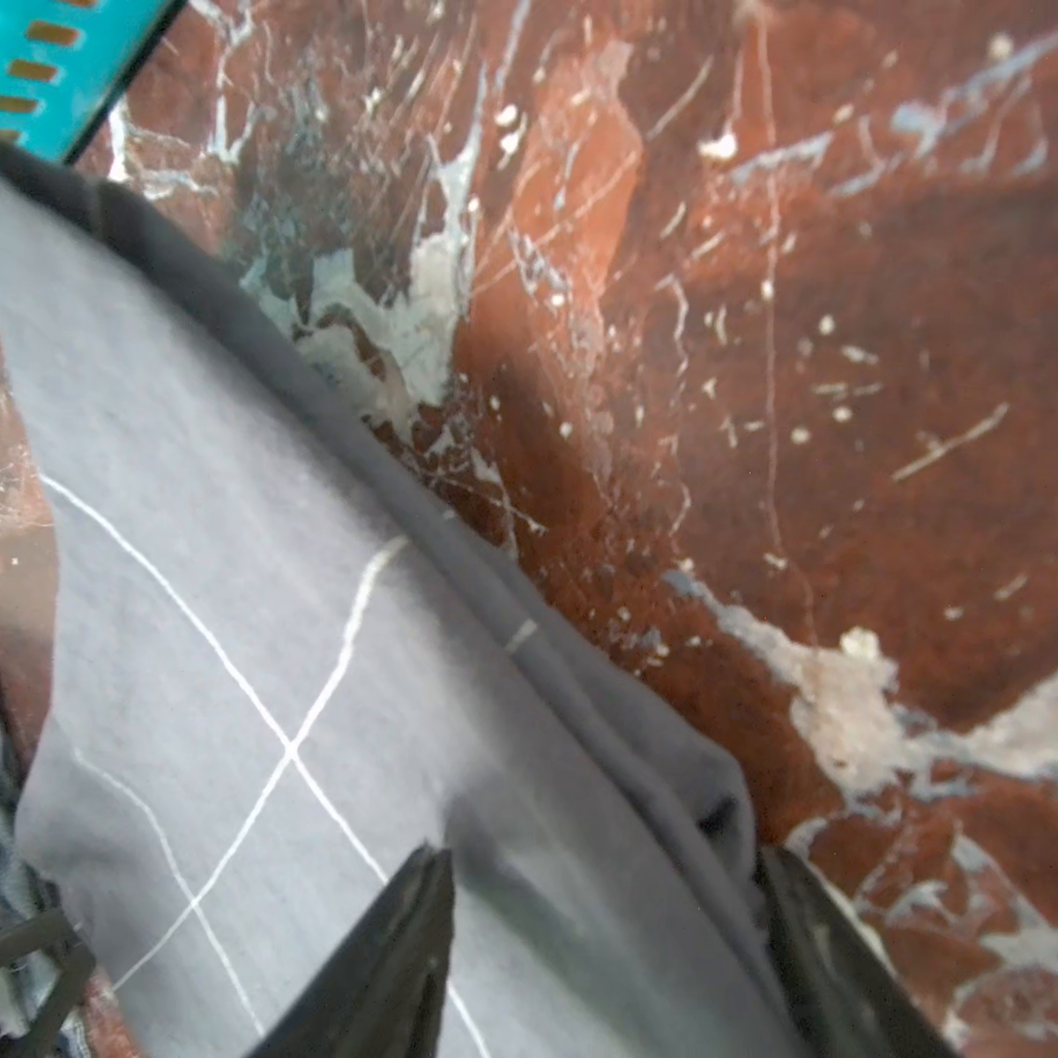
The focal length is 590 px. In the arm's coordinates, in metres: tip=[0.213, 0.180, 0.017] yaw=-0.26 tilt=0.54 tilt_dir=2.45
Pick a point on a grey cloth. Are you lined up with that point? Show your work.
Grey cloth: at (328, 696)
Where the gripper would land: (606, 870)
Error right in the picture ≈ -0.058 m
Error up in the picture ≈ 0.016 m
Picture right, in the arm's axes = (cos(yaw), sin(yaw)) = (cos(-0.26), sin(-0.26)) = (0.966, -0.257)
Picture up, in the arm's axes = (-sin(yaw), cos(yaw)) = (0.257, 0.966)
Move = error right · picture right + error up · picture up = -0.058 · (0.966, -0.257) + 0.016 · (0.257, 0.966) = (-0.052, 0.030) m
New position = tip + move = (0.213, 0.180) + (-0.052, 0.030) = (0.161, 0.210) m
Length of the move = √((-0.052)² + 0.030²) = 0.060 m
Lined up (within 0.02 m)? 0.060 ≥ 0.02, so no
